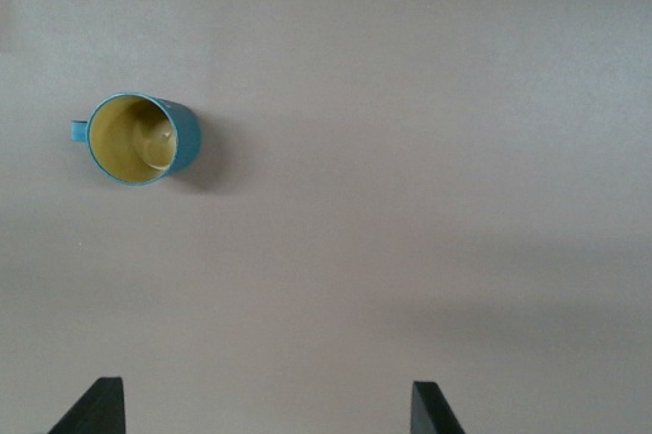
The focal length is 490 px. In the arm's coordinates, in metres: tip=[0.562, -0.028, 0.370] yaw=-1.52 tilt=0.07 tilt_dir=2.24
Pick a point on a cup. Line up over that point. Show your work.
Cup: pixel (141, 138)
Where the gripper would land: (310, 215)
Error right in the image ≈ -0.180 m
Error up in the image ≈ 0.084 m
Image right, in the arm's axes = (cos(yaw), sin(yaw)) = (cos(-1.52), sin(-1.52)) = (0.051, -0.999)
Image up, in the arm's axes = (-sin(yaw), cos(yaw)) = (0.999, 0.051)
Move = error right × image right + error up × image up = -0.180 × (0.051, -0.999) + 0.084 × (0.999, 0.051) = (0.075, 0.184) m
New position = tip + move = (0.562, -0.028) + (0.075, 0.184) = (0.637, 0.156) m
Length of the move = √(0.075² + 0.184²) = 0.199 m
Lined up before the move (within 0.02 m)? 0.199 ≥ 0.02, so no
